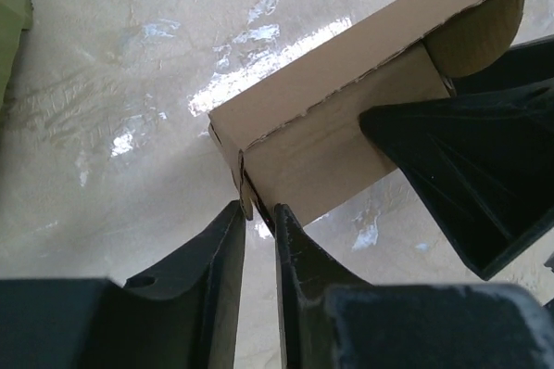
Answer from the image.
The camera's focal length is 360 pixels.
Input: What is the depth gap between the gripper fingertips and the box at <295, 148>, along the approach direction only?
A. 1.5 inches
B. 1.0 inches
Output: B
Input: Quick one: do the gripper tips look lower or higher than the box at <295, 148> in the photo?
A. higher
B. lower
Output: B
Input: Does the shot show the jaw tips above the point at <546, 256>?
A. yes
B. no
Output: A
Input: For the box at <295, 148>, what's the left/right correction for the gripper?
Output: right 0.6 inches
